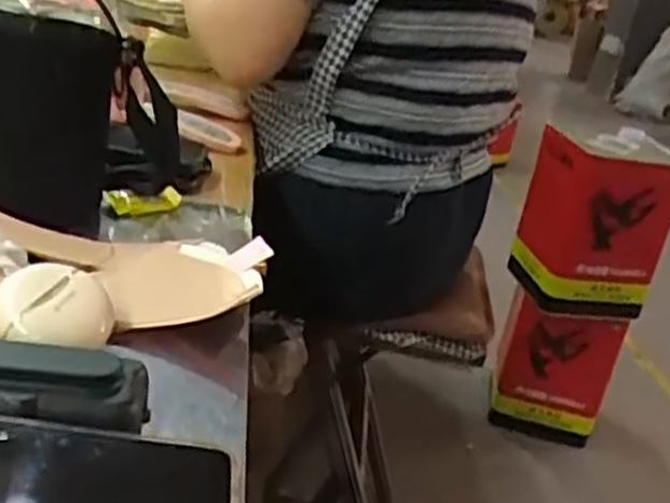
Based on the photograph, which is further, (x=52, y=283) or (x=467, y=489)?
(x=467, y=489)

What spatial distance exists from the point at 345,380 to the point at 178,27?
0.51 metres

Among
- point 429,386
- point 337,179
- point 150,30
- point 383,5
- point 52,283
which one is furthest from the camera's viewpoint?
point 429,386

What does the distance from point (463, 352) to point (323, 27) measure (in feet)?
1.47

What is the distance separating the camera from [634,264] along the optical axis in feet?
5.75

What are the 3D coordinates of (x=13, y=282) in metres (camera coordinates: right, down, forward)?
(-0.163, 0.016, 0.428)

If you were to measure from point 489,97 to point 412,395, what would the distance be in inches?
42.41

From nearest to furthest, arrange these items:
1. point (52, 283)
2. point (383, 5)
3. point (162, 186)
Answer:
point (52, 283), point (162, 186), point (383, 5)

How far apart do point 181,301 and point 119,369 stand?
84mm

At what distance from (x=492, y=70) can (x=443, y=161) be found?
0.11 meters

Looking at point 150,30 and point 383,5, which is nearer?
point 383,5

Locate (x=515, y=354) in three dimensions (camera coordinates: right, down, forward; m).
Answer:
(0.422, 0.241, 1.939)

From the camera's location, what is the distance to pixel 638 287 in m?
1.79

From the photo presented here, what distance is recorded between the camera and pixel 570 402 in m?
1.93

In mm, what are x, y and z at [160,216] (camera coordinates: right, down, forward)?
(-135, -27, 648)

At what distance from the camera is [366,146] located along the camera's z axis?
0.92m

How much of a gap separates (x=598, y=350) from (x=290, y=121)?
4.147ft

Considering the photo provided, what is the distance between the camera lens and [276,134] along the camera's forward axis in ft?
3.04

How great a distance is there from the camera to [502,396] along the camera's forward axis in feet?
6.56

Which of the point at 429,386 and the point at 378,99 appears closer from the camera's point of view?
the point at 378,99

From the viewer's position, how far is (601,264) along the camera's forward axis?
174.4 centimetres

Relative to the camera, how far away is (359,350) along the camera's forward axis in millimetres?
1062

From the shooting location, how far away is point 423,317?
40.83 inches
